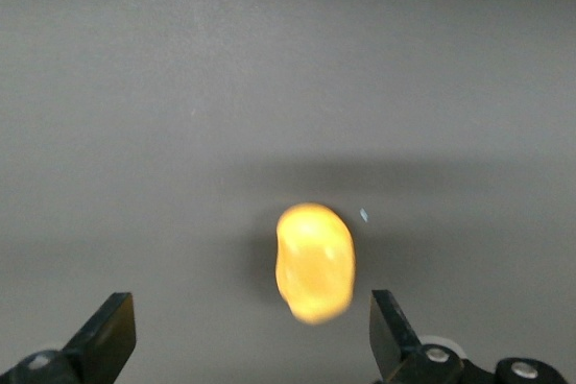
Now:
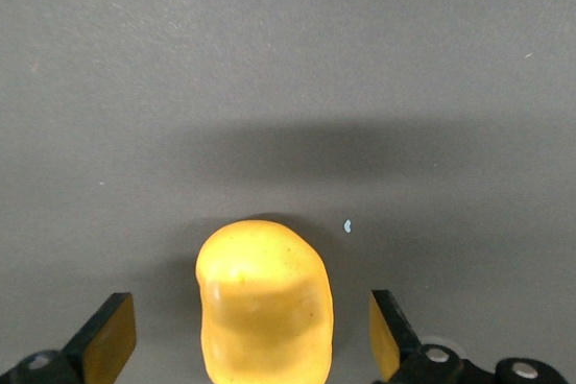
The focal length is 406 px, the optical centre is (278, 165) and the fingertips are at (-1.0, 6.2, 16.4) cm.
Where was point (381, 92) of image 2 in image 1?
[394, 136]
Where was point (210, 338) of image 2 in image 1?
[285, 267]
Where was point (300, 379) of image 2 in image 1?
[334, 296]
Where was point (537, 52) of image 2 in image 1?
[514, 115]
